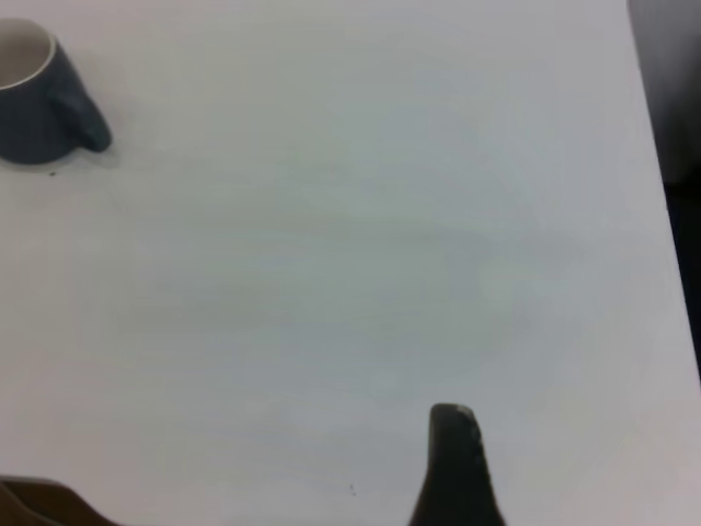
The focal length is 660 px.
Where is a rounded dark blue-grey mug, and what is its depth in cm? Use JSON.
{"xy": [49, 115], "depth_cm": 51.5}
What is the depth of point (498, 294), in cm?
51.3
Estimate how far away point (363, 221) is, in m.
0.539
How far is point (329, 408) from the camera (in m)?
0.467
